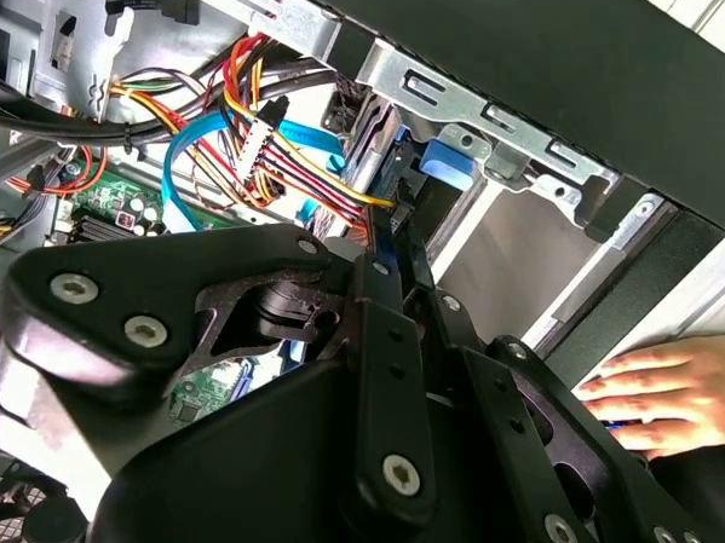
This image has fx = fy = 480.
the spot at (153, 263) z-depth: 3.2 in
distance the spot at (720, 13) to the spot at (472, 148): 9.3 in
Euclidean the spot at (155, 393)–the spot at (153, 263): 0.9 in
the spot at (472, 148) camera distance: 5.8 in
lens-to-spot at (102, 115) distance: 9.2 in
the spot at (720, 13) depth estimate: 10.7 in
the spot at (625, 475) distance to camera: 3.6 in
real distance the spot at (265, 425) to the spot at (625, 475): 2.7 in
